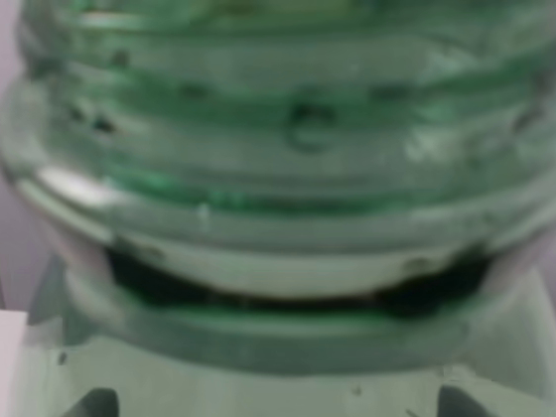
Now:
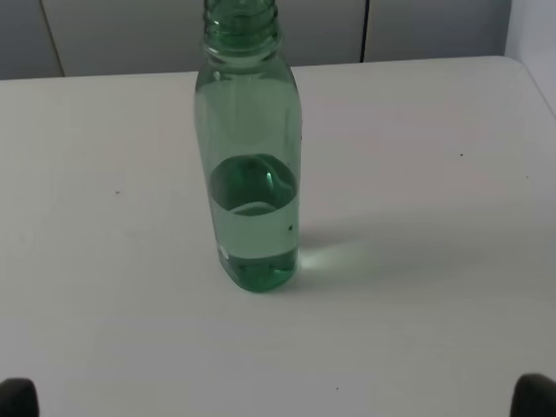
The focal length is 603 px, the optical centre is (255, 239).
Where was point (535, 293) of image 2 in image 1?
out of view
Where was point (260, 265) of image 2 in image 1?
out of view
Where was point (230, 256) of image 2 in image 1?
out of view
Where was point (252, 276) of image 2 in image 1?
out of view
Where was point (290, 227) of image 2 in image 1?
out of view
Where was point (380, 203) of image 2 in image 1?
out of view
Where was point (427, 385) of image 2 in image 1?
out of view
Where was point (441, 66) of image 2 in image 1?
out of view
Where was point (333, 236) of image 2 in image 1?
out of view
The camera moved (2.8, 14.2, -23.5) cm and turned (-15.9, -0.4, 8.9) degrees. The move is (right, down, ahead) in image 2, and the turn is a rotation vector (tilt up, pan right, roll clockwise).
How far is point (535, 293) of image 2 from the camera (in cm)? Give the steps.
In image 1: out of view, so can't triangulate
Depth by eye ≈ 45.2 cm
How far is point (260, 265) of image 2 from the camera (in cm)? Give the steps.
In image 1: out of view, so can't triangulate
Depth by eye ≈ 43.7 cm
